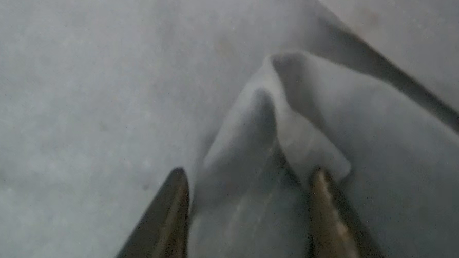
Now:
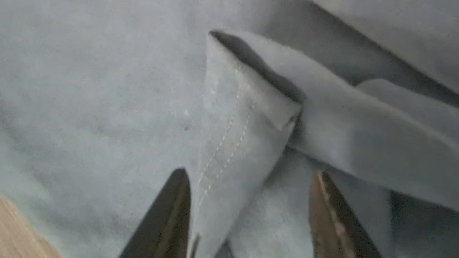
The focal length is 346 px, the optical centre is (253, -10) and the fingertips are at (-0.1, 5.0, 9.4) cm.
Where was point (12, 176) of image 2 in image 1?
out of view
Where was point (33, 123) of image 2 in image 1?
out of view
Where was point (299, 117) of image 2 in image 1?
[345, 182]
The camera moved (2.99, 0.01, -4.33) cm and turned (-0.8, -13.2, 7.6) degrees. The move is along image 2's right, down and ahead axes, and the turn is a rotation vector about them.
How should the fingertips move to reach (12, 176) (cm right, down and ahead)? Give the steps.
In image 1: out of view, so can't triangulate
Estimated depth ≈ 19.2 cm
Right of the camera ≈ -13.4 cm
Down from the camera ≈ 9.7 cm
Offset = (right, down, depth) - fingertips = (-13.4, 9.7, 19.2) - (-0.1, 5.0, 9.4) = (-13.3, 4.7, 9.8) cm
If I closed now, would that point be between the fingertips? no
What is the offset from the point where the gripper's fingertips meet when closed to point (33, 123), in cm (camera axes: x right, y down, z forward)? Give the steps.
In image 1: out of view, so can't triangulate
Estimated depth ≈ 19.3 cm
Right of the camera ≈ -12.3 cm
Down from the camera ≈ 7.0 cm
Offset = (right, down, depth) - fingertips = (-12.3, 7.0, 19.3) - (-0.1, 5.0, 9.4) = (-12.2, 2.0, 9.9) cm
If I closed now, would that point be between the fingertips? no
